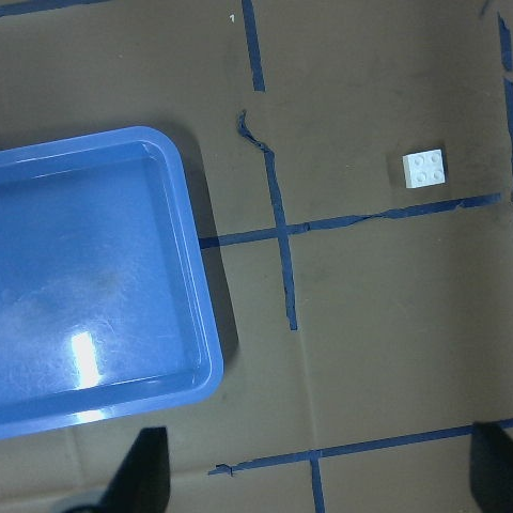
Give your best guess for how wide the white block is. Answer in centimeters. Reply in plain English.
Looks like 3.6 cm.

